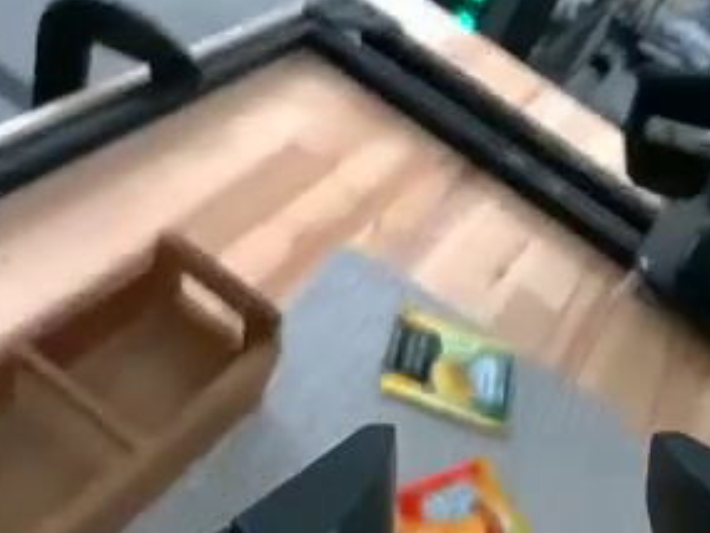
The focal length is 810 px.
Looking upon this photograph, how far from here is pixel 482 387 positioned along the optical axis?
0.462m

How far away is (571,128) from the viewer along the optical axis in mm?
692

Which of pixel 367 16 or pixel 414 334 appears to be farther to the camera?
pixel 367 16

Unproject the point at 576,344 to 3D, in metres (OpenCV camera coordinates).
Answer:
(0.147, 0.052, 0.516)

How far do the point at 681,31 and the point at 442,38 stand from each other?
220.9cm

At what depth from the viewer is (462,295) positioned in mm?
516

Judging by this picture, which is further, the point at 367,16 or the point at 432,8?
the point at 432,8

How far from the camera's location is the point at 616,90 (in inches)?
91.34

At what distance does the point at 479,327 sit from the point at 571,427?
0.277 ft

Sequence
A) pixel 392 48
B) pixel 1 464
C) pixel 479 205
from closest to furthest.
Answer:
pixel 1 464, pixel 479 205, pixel 392 48

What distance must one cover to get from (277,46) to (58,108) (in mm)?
181

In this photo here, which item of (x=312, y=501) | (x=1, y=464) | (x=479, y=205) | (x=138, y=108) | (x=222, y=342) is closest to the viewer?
(x=312, y=501)

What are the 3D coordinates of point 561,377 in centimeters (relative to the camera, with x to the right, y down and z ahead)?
(13.0, 6.9, 49.0)

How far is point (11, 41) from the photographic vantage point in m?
1.910

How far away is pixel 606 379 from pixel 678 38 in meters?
2.385

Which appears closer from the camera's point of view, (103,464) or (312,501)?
(312,501)

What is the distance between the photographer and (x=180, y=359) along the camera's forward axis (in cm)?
40.0

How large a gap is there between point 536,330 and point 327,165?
180 millimetres

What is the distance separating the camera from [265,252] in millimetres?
487

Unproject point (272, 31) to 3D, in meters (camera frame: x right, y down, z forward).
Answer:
(-0.057, -0.172, 0.624)

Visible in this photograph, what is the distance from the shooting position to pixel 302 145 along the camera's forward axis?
568 mm

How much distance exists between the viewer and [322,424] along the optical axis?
414 mm

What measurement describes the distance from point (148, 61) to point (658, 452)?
48.9 cm
